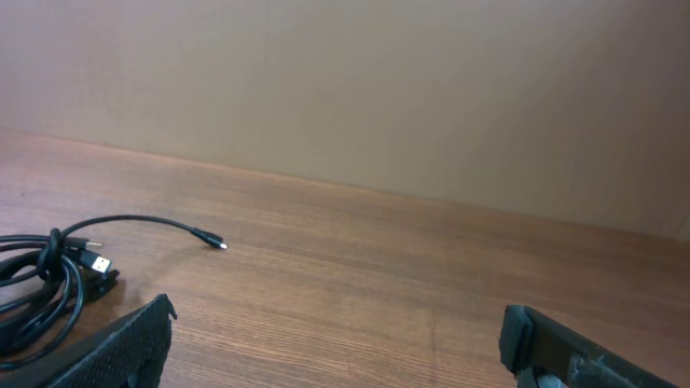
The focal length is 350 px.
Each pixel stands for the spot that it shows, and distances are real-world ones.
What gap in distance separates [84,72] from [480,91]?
2.243ft

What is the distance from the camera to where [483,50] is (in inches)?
20.42

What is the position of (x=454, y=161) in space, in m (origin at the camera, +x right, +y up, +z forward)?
(0.192, 0.054, 0.595)

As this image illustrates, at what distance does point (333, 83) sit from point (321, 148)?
113 mm

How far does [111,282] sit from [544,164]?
0.625 m

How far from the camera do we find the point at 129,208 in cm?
48.0

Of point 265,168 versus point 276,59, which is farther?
point 265,168

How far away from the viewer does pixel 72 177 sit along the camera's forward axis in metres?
0.541

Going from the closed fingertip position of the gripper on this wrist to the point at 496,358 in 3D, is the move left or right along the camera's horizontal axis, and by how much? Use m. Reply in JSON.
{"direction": "right", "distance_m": 0.144}

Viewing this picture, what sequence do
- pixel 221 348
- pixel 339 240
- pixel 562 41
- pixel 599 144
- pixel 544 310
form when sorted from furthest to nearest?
1. pixel 599 144
2. pixel 562 41
3. pixel 339 240
4. pixel 544 310
5. pixel 221 348

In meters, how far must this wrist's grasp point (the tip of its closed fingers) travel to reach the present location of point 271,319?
0.263

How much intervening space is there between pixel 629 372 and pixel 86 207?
0.570 meters

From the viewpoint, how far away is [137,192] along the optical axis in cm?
52.3

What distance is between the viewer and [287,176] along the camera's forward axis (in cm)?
64.4

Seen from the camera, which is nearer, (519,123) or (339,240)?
(339,240)

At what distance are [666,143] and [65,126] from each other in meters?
1.048

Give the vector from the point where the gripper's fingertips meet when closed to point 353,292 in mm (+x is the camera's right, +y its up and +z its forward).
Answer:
(13, -74, 287)

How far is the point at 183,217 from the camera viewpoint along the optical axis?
47.7 cm

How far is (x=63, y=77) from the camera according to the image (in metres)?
0.629

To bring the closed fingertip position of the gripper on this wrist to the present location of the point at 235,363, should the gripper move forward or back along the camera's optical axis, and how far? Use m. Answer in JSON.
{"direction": "forward", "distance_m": 0.192}

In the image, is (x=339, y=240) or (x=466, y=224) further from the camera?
(x=466, y=224)

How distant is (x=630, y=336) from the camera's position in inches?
14.47

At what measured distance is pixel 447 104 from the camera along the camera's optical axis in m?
0.558

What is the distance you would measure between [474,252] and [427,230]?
75mm

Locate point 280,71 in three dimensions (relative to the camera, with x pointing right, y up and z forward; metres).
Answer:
(-0.100, 0.199, 0.573)

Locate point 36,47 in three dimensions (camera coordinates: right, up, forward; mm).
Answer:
(-540, 257, 613)

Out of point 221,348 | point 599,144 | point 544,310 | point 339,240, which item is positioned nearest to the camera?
point 221,348
